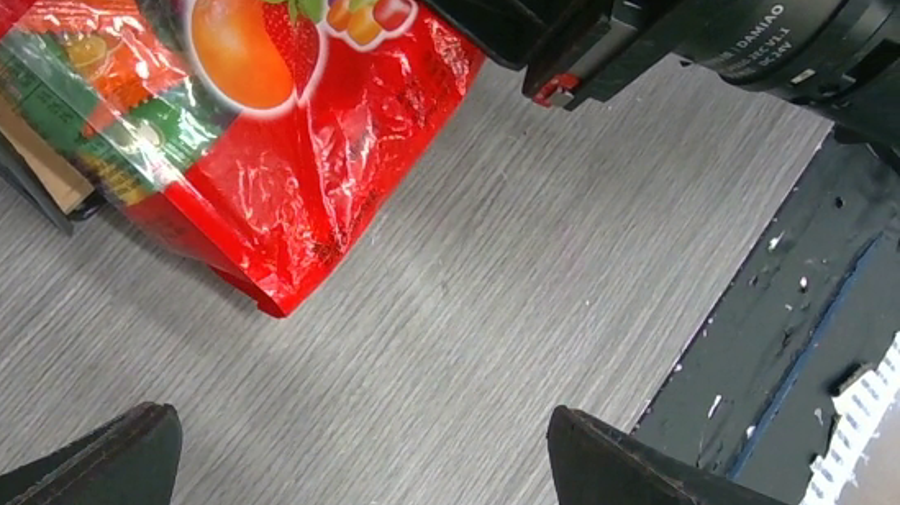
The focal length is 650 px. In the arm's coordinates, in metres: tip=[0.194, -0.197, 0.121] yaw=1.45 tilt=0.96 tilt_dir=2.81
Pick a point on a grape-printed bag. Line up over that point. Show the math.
Grape-printed bag: at (246, 90)
Spot straight below the gripper: (284, 399)
Offset right in the picture ≈ -0.024 m
Offset up in the picture ≈ 0.091 m
Picture right, in the arm's axes = (cos(yaw), sin(yaw)) = (cos(1.45), sin(1.45)) = (0.121, 0.993)
Picture up, in the arm's axes = (-sin(yaw), cos(yaw)) = (-0.993, 0.121)
Move = offset right · picture right + offset up · picture up = -0.024 · (0.121, 0.993) + 0.091 · (-0.993, 0.121) = (-0.093, -0.013) m
Goal = tip + move = (0.194, -0.197) + (-0.093, -0.013) = (0.101, -0.210) m
Distance to move = √((-0.093)² + (-0.013)²) = 0.094 m
Already lined up (within 0.02 m)? 0.094 ≥ 0.02, so no
